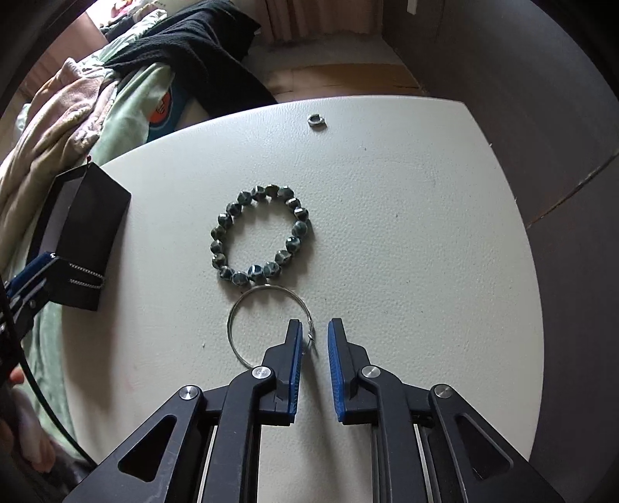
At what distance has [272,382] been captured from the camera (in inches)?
3.03

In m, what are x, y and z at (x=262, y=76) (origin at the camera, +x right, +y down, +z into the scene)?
(-0.240, -0.901, 0.851)

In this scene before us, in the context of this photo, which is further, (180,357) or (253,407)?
(180,357)

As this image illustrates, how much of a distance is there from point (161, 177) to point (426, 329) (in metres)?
0.23

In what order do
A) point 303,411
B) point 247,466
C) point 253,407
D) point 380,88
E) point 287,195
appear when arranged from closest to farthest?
1. point 247,466
2. point 253,407
3. point 303,411
4. point 287,195
5. point 380,88

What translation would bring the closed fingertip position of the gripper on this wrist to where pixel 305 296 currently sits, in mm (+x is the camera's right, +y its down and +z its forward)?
(-5, -20, 3)

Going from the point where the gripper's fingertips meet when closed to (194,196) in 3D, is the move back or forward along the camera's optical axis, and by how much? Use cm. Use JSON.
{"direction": "forward", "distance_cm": 3.0}

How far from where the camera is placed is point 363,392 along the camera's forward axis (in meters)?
0.07

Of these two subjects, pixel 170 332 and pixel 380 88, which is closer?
pixel 170 332

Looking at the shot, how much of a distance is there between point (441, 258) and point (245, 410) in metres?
0.13

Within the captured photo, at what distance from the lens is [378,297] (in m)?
0.13

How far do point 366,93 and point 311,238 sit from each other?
3.060ft

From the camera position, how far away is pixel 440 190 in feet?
0.45

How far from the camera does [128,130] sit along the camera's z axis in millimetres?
262

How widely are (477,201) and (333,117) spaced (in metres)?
0.13

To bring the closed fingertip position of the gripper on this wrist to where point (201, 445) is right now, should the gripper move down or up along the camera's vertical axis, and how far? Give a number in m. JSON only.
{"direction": "down", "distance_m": 0.022}

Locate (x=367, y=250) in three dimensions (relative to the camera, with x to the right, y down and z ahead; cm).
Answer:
(3.2, -0.9, 13.5)

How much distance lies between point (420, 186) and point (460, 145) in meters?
0.06

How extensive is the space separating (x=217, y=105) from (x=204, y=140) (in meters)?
0.55

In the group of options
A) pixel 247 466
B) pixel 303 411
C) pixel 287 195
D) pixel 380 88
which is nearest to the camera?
pixel 247 466

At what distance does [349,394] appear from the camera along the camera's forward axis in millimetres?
72

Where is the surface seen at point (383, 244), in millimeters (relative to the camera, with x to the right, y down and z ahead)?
(41, -13, 135)

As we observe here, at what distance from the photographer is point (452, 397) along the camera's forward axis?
0.200 feet

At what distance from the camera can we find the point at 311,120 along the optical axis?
165mm

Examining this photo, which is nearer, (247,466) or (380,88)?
(247,466)

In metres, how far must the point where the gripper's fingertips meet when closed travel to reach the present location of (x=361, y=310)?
0.03

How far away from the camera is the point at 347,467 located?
0.335 ft
